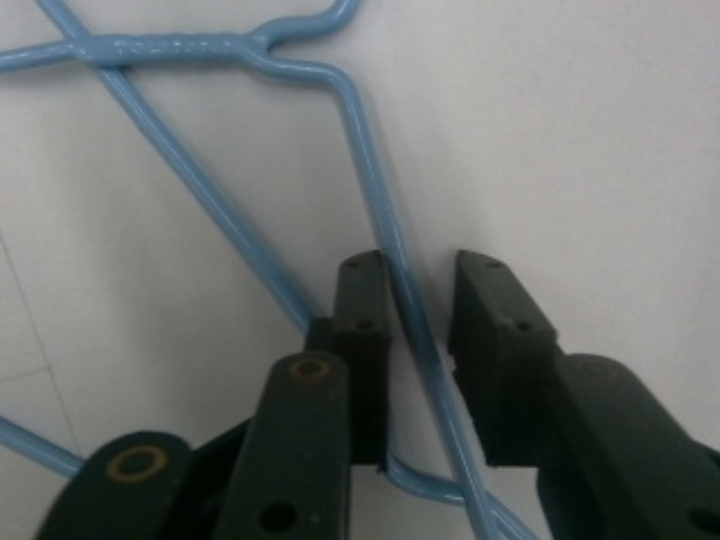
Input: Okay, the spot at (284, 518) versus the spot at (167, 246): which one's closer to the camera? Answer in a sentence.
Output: Depth-wise, of the spot at (284, 518) and the spot at (167, 246), the nearer is the spot at (284, 518).
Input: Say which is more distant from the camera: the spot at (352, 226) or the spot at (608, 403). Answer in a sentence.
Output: Between the spot at (608, 403) and the spot at (352, 226), the one that lies farther from the camera is the spot at (352, 226).
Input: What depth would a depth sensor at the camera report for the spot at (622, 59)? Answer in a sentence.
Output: The spot at (622, 59) lies at roughly 10.0 centimeters from the camera.
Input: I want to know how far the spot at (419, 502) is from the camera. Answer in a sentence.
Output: The z-distance from the camera to the spot at (419, 502) is 11.5 centimeters.
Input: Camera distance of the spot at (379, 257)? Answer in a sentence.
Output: Seen from the camera, the spot at (379, 257) lies at a depth of 10.4 centimeters.
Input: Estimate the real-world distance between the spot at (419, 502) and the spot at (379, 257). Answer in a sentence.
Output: As the crow flies, the spot at (419, 502) to the spot at (379, 257) is 6.0 centimeters.
